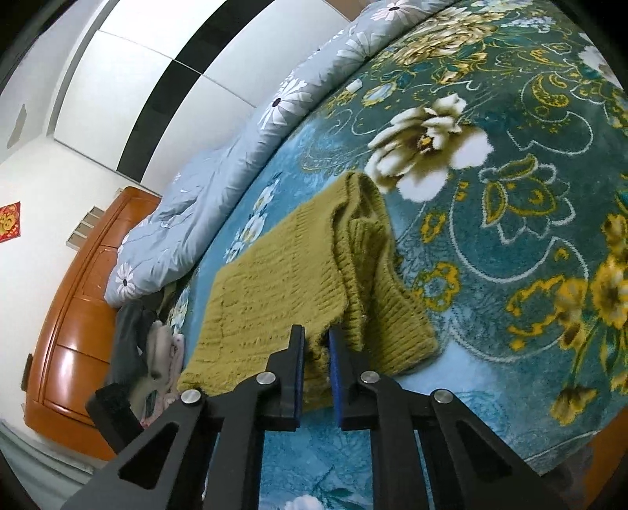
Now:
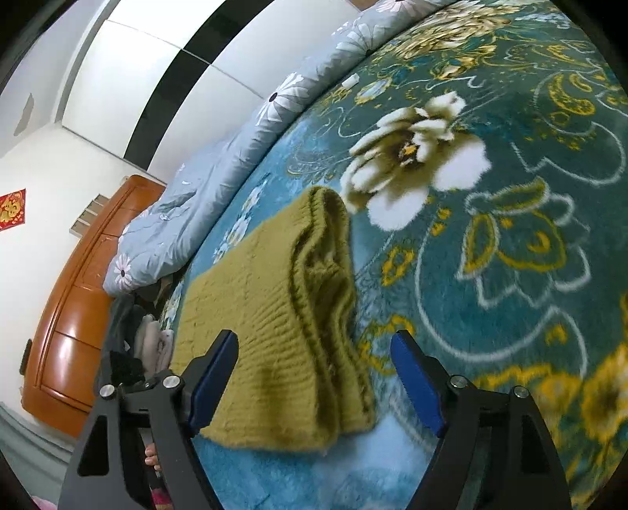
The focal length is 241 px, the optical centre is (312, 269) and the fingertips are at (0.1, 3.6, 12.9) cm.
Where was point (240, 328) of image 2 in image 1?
[289, 298]
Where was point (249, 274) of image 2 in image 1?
[296, 250]
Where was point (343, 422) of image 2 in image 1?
[409, 353]
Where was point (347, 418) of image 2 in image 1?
[412, 348]
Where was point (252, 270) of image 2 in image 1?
[298, 246]
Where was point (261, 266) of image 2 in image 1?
[308, 241]
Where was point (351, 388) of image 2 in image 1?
[410, 319]
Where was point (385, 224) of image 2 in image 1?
[416, 198]
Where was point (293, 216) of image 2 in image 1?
[330, 199]
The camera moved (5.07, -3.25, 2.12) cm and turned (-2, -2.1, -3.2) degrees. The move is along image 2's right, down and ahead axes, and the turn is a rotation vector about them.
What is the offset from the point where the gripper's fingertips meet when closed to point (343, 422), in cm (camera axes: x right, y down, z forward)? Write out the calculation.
In image 1: (409, 353)
Lens distortion: too large to triangulate
Depth ≈ 11.6 cm
Right of the camera ≈ 1.7 cm
Down from the camera ≈ 8.7 cm
From the fingertips = (right, down, depth) - fingertips = (1.7, 8.7, 11.6) - (0.1, 3.6, 12.9) = (1.6, 5.1, -1.3) cm
Is that point where the fingertips would close? no
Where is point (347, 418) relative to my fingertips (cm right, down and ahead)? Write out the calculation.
In image 1: (412, 348)
Lens distortion: too large to triangulate
Depth ≈ 11.6 cm
Right of the camera ≈ 1.9 cm
Down from the camera ≈ 8.4 cm
From the fingertips = (right, down, depth) - fingertips = (1.9, 8.4, 11.6) - (0.1, 3.6, 12.9) = (1.8, 4.8, -1.3) cm
Is that point where the fingertips would close? no
